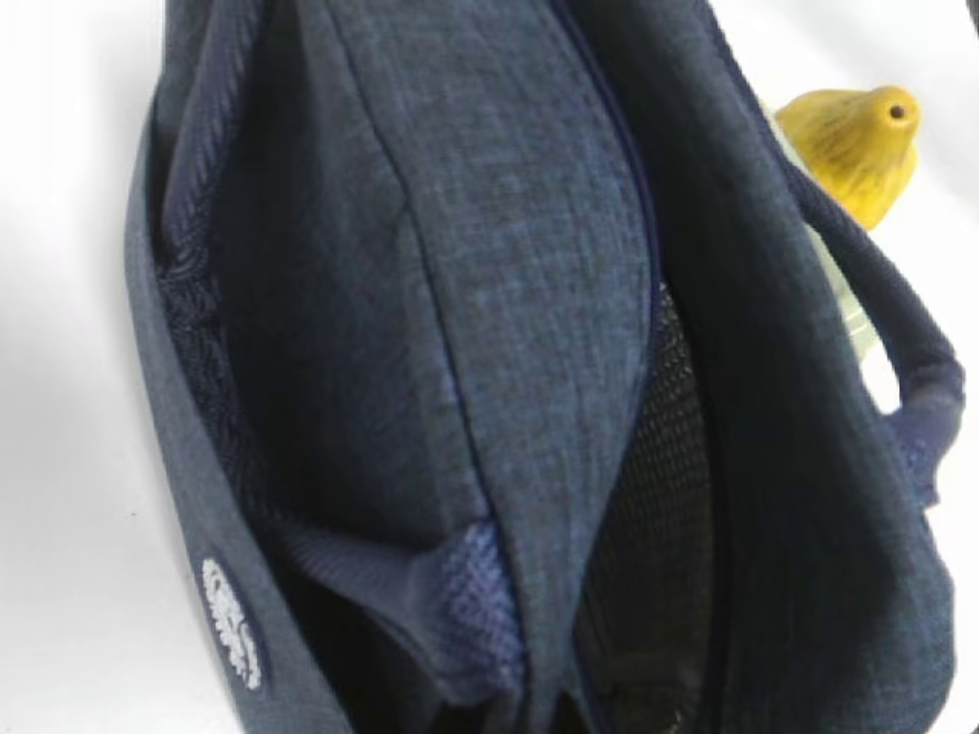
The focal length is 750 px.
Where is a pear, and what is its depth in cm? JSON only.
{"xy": [855, 138], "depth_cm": 31.1}
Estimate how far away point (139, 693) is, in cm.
27.7
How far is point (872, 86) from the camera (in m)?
0.447
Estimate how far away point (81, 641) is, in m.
0.276
